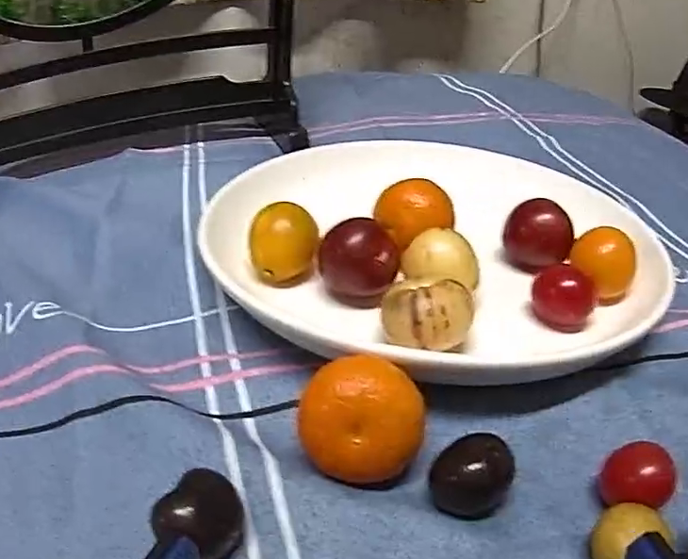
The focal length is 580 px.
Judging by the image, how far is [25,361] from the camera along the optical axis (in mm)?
245

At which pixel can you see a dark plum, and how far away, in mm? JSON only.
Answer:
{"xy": [200, 515], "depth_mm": 162}

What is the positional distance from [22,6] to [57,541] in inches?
16.99

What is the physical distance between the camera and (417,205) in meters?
0.293

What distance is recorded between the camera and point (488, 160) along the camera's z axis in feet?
1.315

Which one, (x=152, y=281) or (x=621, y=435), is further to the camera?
(x=152, y=281)

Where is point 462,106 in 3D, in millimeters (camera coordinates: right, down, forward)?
(117, -182, 576)

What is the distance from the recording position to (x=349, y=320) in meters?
0.271

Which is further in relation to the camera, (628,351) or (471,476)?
(628,351)

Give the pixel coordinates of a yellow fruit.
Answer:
[626,537]

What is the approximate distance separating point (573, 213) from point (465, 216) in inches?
2.83

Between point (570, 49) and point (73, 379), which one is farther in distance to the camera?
point (570, 49)

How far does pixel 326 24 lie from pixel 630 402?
3.504ft

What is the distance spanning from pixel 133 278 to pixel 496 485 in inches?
8.93

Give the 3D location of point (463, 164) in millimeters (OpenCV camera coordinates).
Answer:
(83, -84, 404)

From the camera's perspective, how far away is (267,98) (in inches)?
19.96

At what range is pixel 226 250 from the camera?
29.2 cm

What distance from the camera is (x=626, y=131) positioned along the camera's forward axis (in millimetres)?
545

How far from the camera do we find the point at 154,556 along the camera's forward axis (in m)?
0.097
